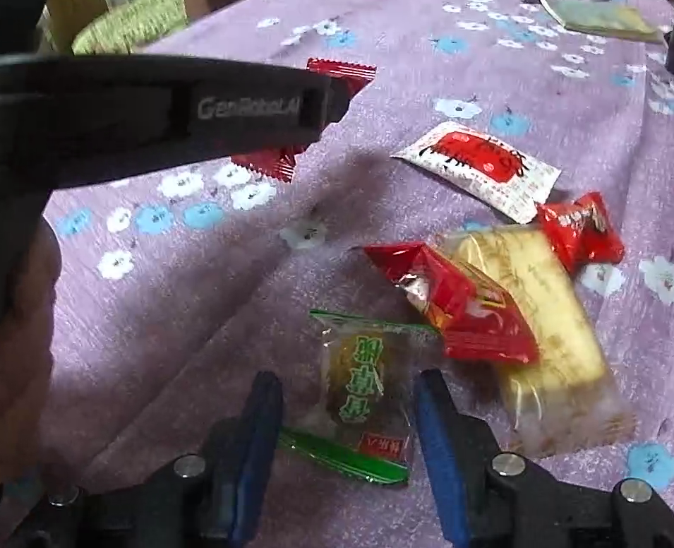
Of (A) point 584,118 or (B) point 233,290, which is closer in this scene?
(B) point 233,290

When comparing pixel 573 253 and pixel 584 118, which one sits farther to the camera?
pixel 584 118

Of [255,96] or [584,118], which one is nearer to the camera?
[255,96]

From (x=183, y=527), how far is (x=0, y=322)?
0.222ft

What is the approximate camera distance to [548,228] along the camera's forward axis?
5.82 inches

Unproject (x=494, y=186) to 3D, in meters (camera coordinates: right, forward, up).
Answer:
(0.065, 0.169, 0.036)

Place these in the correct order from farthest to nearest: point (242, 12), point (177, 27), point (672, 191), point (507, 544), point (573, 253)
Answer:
point (177, 27)
point (242, 12)
point (672, 191)
point (573, 253)
point (507, 544)

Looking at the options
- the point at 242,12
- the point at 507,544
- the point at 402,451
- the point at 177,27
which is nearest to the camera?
the point at 507,544

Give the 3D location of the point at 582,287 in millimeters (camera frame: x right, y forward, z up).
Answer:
(92, 144, -5)

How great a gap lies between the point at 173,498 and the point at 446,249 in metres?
0.125

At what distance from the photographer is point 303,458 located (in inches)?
4.81

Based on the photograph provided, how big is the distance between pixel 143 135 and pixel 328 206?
0.429 feet

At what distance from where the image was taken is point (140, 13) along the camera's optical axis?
182.0cm

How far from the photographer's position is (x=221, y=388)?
5.56 inches

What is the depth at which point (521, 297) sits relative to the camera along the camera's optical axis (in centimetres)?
13.6

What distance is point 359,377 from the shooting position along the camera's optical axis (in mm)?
126

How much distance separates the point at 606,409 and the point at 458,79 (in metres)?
0.214

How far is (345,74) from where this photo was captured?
16.9 centimetres

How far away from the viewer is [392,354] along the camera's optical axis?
129 mm

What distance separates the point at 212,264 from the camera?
6.97 inches

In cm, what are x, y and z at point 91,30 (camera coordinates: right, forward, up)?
(-140.4, 188.2, 137.0)

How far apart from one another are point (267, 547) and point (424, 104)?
229 mm

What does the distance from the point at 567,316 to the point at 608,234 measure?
49 millimetres
